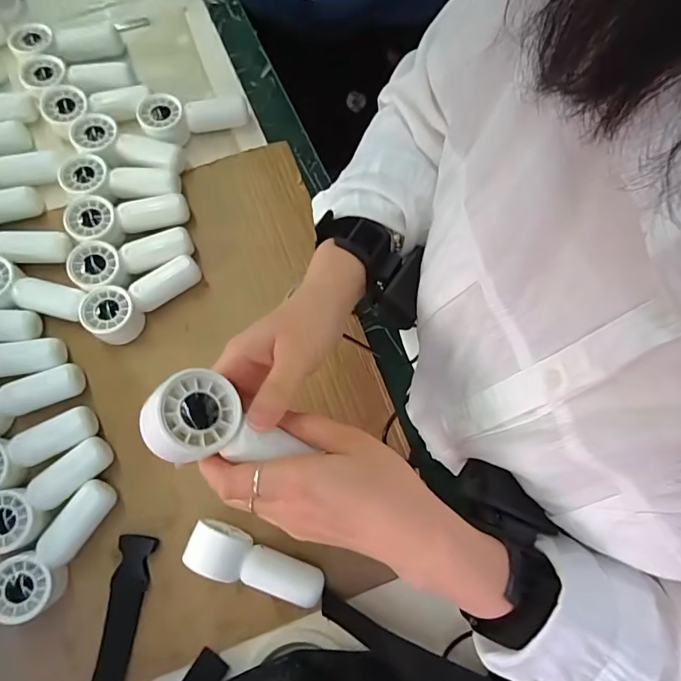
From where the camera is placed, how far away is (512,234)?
243 mm

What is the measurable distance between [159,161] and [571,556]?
0.480 m

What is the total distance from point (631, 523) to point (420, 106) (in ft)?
0.975

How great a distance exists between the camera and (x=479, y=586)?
24.1 centimetres

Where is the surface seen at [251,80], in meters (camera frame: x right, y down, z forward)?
(-0.102, -0.297, 0.512)

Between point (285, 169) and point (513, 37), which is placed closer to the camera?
point (513, 37)

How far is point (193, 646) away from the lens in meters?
0.356

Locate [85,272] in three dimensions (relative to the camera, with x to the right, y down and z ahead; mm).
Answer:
(-235, -63, 408)

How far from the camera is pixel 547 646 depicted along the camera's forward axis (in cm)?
22.8

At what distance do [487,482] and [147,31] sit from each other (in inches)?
23.79

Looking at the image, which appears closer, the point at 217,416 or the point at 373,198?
the point at 217,416

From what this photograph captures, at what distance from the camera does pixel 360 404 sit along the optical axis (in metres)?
0.408

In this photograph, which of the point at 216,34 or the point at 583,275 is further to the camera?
the point at 216,34

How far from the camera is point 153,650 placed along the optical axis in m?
0.353

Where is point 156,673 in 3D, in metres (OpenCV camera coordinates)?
(-0.145, 0.262, 0.348)

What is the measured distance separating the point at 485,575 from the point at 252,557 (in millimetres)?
187

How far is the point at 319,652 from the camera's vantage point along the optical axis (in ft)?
1.129

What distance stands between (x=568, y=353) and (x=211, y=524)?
0.287m

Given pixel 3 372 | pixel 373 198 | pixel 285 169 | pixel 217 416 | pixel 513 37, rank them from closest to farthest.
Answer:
pixel 513 37 → pixel 217 416 → pixel 373 198 → pixel 3 372 → pixel 285 169

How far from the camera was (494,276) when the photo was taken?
0.838ft

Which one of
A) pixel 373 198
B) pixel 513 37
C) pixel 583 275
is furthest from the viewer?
pixel 373 198

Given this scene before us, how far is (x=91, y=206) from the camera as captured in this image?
0.425 meters

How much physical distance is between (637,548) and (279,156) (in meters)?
0.452
